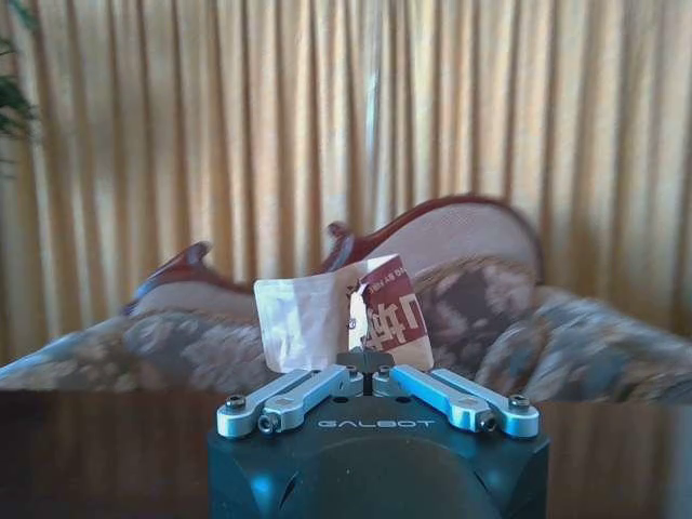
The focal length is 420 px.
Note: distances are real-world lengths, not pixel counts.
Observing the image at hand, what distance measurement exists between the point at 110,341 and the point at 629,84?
102.19 inches

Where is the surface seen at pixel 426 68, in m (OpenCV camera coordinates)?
(0.425, -0.970, 2.115)

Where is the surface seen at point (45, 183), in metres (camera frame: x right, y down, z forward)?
(-1.585, -0.421, 2.244)

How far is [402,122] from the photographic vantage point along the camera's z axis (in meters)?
2.145

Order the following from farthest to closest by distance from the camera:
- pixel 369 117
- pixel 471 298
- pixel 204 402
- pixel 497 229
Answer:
1. pixel 369 117
2. pixel 497 229
3. pixel 471 298
4. pixel 204 402

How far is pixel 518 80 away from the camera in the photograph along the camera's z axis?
210.7 centimetres

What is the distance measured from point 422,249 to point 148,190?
151.7 cm

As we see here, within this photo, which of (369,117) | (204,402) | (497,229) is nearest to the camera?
(204,402)

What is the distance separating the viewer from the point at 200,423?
45.9 centimetres

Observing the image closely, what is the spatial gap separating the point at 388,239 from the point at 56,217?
1831mm

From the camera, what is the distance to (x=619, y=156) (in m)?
2.120

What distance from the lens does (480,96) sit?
6.983 feet

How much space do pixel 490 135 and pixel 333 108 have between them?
0.809m

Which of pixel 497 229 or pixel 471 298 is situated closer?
pixel 471 298

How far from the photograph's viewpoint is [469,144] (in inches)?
85.00

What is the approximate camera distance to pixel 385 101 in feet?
6.952

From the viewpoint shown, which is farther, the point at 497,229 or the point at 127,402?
the point at 497,229

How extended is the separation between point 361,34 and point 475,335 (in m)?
1.574

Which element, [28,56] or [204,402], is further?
[28,56]

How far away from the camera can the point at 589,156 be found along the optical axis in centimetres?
214.3

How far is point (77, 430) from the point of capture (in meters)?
0.446

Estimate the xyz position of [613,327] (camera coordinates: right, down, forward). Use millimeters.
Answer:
(708, 171, 1094)

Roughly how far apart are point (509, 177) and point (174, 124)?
1758mm
